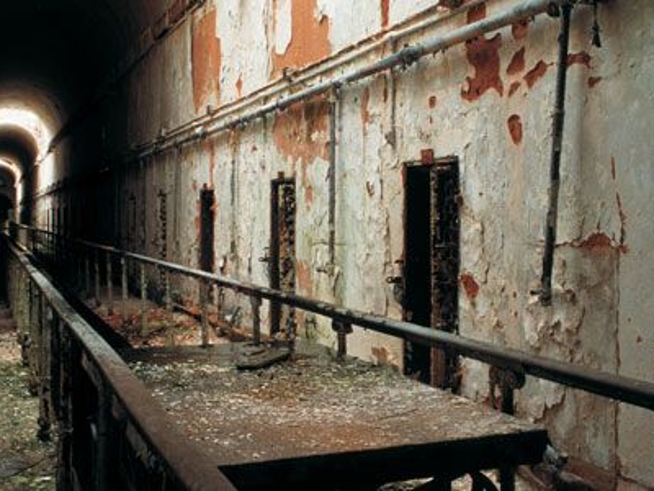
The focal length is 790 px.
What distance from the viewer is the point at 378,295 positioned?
6.86m

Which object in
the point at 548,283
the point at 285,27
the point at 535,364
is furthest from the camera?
the point at 285,27

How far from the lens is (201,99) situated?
12.0 meters

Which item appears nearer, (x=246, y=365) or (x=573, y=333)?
(x=246, y=365)

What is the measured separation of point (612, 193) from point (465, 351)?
1.87 m

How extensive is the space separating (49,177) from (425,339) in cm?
3094

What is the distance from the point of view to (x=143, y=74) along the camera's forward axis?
15.8m

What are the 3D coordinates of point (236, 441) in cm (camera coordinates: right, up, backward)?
(-29, -62, -252)

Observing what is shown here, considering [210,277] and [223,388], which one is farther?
[210,277]

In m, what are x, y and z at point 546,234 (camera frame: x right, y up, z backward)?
(1.30, 0.06, -4.64)

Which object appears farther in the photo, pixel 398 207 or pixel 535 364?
pixel 398 207

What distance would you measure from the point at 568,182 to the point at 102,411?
3.25 meters

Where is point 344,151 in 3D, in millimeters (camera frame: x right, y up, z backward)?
(164, 897, -7506)

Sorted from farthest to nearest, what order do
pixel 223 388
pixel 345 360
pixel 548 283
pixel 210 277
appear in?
pixel 210 277 → pixel 548 283 → pixel 345 360 → pixel 223 388

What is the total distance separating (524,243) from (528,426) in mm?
2474

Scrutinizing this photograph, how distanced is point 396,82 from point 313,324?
2983mm

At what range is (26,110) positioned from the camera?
30.7 m

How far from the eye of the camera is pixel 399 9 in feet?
21.0

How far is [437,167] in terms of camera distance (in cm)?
608

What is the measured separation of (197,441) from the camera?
2518mm

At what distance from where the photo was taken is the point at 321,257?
26.6 feet

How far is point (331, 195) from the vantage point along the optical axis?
7.57m

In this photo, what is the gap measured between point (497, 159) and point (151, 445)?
4052 mm
